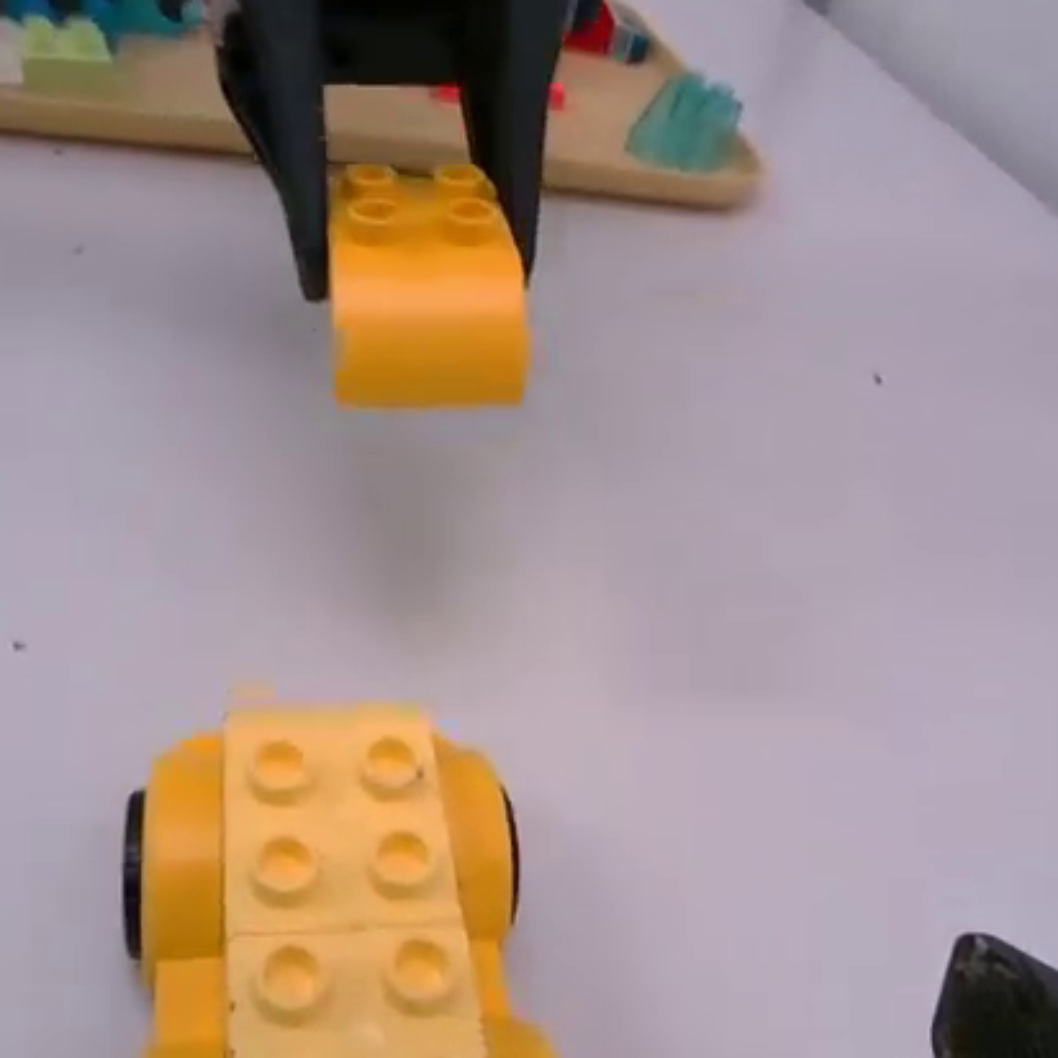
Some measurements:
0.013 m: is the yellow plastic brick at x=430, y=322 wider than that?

Yes.

